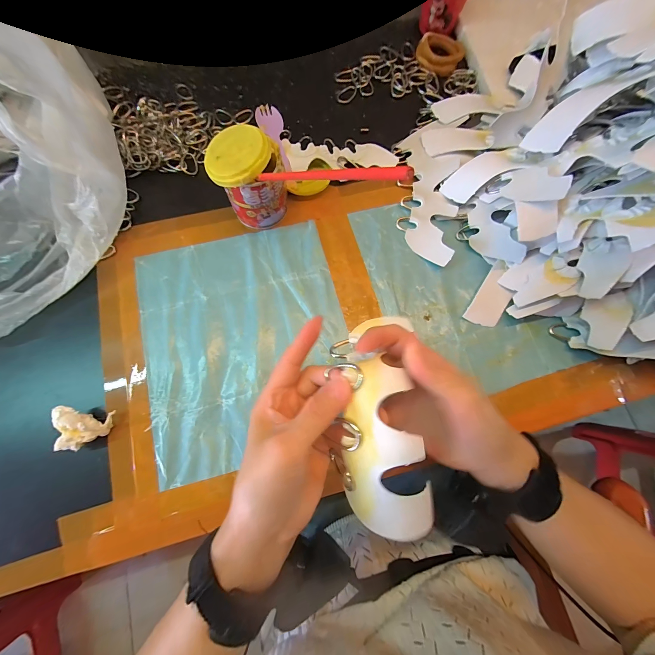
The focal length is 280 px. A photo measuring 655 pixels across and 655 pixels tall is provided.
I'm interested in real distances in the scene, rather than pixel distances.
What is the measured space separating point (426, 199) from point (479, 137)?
0.094 meters

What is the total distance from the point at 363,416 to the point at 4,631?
1.132 m

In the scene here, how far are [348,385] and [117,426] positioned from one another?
245mm

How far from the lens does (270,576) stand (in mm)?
177

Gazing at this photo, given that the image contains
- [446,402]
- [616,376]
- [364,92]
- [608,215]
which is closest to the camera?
[446,402]

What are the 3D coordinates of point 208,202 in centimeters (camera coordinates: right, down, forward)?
(-15.2, -16.0, 35.5)

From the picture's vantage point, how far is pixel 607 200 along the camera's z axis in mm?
249

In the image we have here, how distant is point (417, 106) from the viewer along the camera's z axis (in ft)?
1.248

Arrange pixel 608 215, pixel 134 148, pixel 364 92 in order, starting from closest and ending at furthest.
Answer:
pixel 608 215 < pixel 134 148 < pixel 364 92

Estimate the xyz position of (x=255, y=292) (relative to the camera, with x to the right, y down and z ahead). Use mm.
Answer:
(-81, -40, 311)

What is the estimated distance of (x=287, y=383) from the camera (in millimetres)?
205

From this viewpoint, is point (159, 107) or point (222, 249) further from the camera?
point (159, 107)

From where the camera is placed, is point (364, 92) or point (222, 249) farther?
point (364, 92)

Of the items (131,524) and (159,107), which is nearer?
(131,524)

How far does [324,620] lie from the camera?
0.902 ft

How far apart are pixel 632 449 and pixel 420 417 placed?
1109mm

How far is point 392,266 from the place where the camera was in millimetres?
321

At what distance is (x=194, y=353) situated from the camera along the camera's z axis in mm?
291

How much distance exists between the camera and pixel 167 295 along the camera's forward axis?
1.001 feet

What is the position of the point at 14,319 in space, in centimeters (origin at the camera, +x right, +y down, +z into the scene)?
(-32.1, -0.9, 28.4)

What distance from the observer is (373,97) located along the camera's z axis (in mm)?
386

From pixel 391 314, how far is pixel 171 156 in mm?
329

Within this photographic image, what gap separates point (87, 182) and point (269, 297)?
19.7 cm
